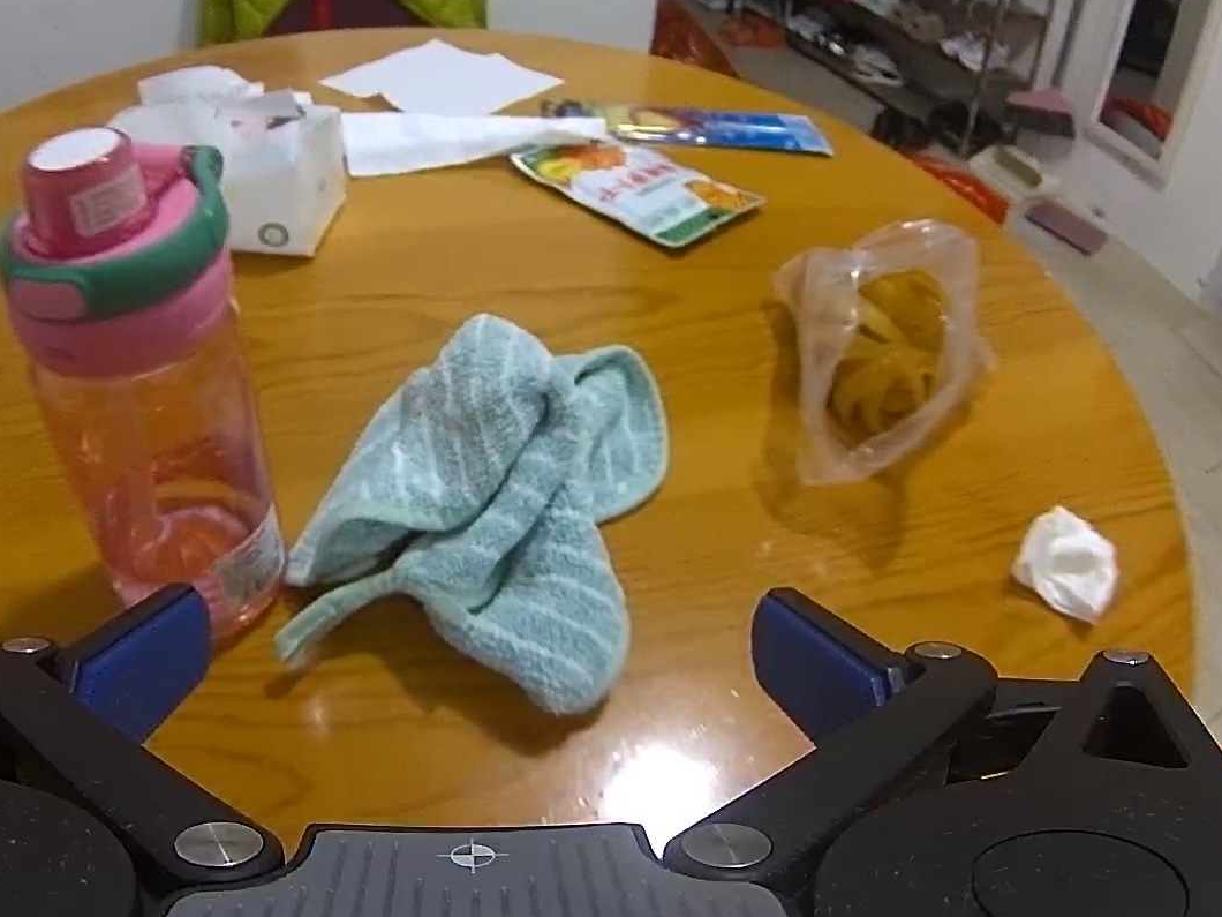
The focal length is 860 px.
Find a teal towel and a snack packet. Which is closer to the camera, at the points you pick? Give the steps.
Teal towel: at (473, 497), depth ≈ 30.3 cm
Snack packet: at (651, 195), depth ≈ 56.1 cm
Compare the depths: 30.3 < 56.1
Closer: teal towel
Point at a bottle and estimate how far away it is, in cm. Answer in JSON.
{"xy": [114, 263], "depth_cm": 20.7}
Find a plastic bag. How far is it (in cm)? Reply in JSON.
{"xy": [838, 284], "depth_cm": 34.9}
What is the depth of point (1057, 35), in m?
2.177
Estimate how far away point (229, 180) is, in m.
0.466
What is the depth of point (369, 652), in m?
0.306
